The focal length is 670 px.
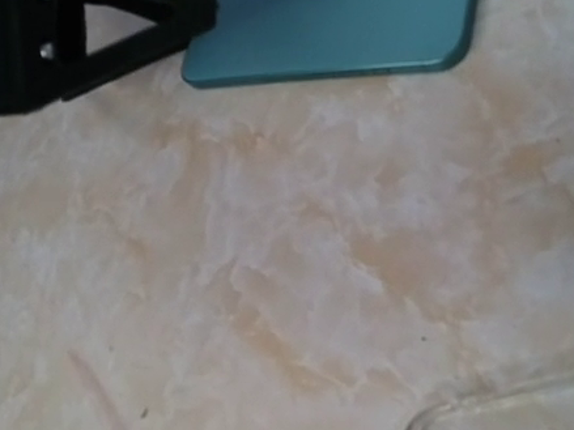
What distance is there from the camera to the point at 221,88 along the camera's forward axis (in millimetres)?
317

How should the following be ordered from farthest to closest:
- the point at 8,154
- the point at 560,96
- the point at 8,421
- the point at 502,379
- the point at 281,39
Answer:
the point at 8,154, the point at 8,421, the point at 281,39, the point at 560,96, the point at 502,379

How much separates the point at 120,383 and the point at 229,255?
0.078 m

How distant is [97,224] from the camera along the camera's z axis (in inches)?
13.22

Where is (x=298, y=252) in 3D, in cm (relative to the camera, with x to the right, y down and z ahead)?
(0.5, 1.5, 25.8)

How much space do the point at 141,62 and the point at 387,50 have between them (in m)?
0.095

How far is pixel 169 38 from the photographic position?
0.788ft

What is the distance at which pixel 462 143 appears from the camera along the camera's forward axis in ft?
0.768

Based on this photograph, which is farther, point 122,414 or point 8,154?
point 8,154

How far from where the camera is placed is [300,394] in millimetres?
236

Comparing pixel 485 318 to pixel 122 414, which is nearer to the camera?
pixel 485 318

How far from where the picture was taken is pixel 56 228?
356 millimetres

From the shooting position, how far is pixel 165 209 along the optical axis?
0.310 m

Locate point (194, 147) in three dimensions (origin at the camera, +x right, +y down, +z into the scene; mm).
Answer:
(-44, -32, 313)

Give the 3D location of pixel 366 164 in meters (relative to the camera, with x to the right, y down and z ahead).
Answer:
(0.030, -0.020, 0.254)

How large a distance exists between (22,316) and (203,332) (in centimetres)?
13.4

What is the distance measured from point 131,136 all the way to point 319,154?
0.122 m

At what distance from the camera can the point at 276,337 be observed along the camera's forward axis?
250mm

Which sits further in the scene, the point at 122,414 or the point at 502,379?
the point at 122,414

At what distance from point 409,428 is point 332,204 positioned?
0.297 feet

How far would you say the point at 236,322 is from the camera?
264 millimetres

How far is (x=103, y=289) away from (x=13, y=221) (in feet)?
0.353

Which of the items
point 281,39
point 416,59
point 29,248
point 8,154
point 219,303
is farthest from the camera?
point 8,154
